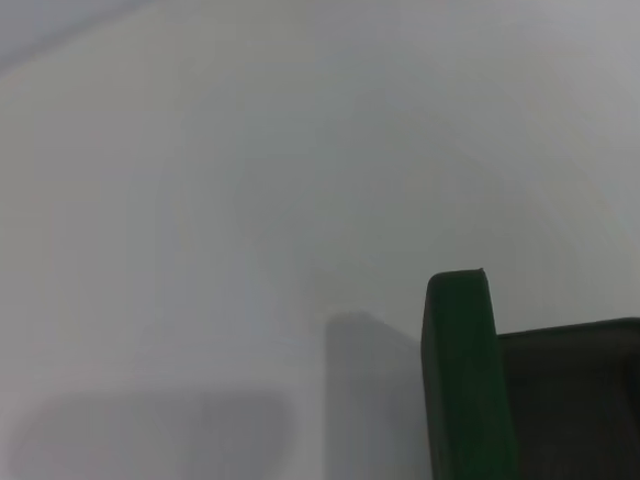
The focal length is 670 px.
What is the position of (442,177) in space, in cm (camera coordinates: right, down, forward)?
(4.7, -2.4, 25.6)

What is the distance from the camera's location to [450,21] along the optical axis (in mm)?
294

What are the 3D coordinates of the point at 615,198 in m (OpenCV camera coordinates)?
(0.107, -0.015, 0.247)

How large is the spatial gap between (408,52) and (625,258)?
0.121m

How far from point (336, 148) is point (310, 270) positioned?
54 mm

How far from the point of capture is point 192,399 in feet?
0.721

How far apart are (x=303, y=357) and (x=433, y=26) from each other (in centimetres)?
15.9

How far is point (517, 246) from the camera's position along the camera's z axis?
24.0 cm

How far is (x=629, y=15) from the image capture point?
29.0 cm

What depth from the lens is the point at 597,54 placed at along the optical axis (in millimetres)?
280

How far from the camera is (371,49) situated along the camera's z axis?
28.9cm

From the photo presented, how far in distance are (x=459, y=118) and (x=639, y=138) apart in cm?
6.7

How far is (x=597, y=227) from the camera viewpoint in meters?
0.242

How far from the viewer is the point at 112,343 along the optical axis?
230 millimetres

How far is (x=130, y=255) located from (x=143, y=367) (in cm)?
4.4

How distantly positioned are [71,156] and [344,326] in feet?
0.432

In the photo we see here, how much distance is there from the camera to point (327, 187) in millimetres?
256

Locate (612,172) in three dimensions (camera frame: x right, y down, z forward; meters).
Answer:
(0.108, -0.025, 0.252)
